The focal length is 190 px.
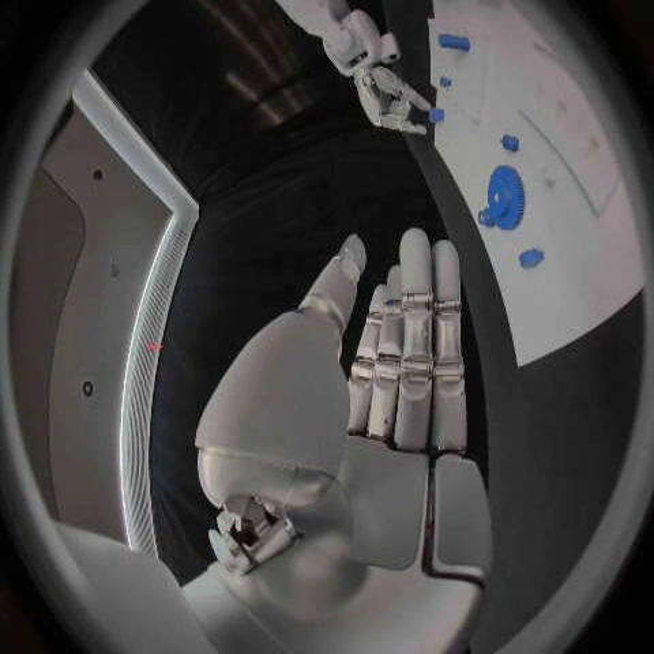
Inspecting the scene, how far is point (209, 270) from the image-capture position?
92.8 cm

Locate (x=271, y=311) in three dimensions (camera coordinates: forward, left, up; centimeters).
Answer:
(69.6, 22.1, 5.4)

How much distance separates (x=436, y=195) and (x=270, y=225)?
751mm

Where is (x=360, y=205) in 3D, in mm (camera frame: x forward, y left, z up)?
(690, -128, 405)

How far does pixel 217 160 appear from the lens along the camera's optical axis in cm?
100.4

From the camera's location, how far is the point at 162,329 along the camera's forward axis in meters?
0.962

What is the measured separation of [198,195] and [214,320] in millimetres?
1181

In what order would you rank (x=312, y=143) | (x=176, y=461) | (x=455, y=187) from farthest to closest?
(x=312, y=143) > (x=176, y=461) > (x=455, y=187)

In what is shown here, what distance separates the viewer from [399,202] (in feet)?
2.082

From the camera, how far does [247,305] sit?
0.748 meters

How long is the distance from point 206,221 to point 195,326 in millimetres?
740

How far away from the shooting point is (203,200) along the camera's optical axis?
4.222 feet

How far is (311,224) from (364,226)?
23.4 centimetres

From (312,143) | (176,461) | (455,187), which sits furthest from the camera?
(312,143)

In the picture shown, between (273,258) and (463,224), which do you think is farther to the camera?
(273,258)

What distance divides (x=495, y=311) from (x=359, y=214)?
601 mm

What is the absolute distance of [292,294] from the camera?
2.239 ft

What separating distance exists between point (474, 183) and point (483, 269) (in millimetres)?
104

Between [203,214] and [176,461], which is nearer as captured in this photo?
[176,461]

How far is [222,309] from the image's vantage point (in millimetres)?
796

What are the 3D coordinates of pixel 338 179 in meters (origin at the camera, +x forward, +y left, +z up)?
(0.774, -0.045, 0.568)

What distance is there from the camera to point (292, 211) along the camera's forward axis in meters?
0.810

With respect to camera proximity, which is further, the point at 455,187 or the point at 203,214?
the point at 203,214
